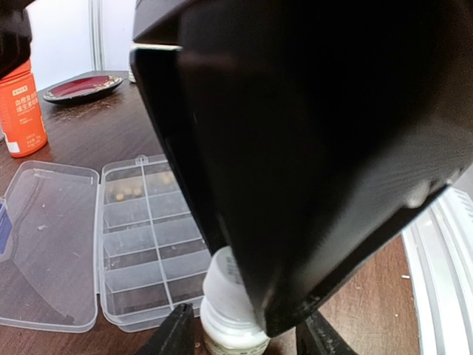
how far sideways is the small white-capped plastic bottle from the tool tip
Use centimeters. The side-to-side move that centers the gripper on the small white-capped plastic bottle is 0.4 centimeters to the left.
